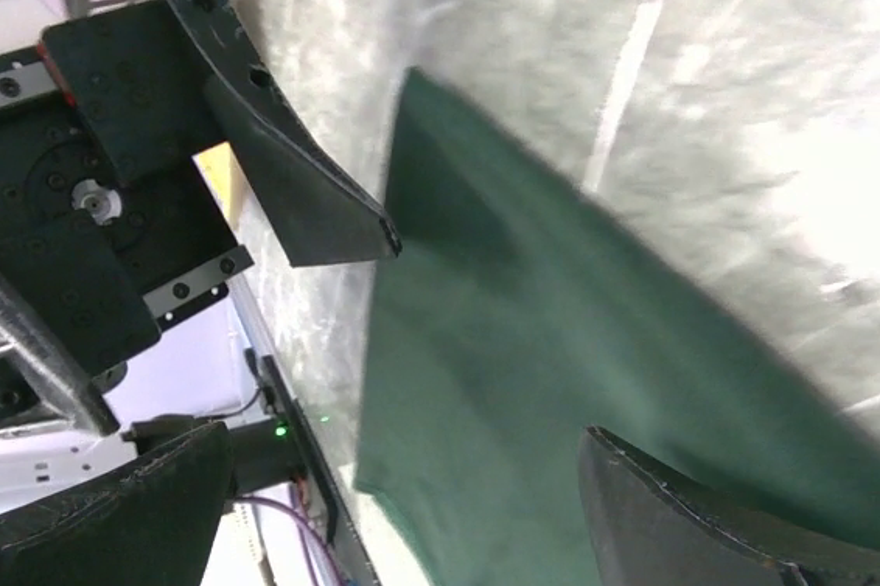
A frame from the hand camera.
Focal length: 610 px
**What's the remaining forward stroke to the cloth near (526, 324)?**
about 0.058 metres

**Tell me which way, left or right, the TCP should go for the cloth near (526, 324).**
right

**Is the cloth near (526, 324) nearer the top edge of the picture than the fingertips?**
yes

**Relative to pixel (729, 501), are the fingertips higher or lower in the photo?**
higher

